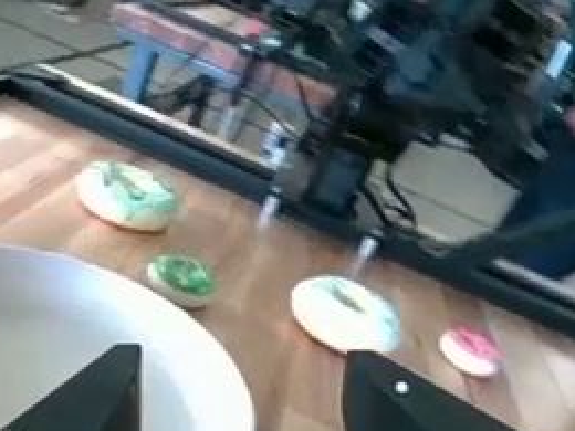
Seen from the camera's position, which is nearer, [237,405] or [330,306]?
[237,405]

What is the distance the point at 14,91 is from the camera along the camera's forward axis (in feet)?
2.51

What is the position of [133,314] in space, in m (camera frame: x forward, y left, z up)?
(0.407, 0.090, -0.058)

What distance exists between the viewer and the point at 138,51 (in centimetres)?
178.5

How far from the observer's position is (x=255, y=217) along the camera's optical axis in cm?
71.9

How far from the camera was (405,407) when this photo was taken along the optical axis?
0.288 ft

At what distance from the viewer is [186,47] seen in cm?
179.2

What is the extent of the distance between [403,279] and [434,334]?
0.11 meters

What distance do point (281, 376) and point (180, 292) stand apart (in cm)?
9.0

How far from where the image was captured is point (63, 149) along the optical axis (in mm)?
672

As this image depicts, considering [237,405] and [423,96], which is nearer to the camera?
[237,405]

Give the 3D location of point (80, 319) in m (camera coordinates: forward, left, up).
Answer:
(0.396, 0.118, -0.059)

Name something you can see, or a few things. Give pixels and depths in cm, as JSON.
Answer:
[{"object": "white donut", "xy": [343, 308], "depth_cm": 53.4}]

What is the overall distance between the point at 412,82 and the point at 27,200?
0.31 metres

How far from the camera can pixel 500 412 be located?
0.55 meters

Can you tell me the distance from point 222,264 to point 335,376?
145 millimetres

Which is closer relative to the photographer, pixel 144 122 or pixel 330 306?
pixel 330 306

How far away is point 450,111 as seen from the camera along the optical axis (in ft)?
1.88
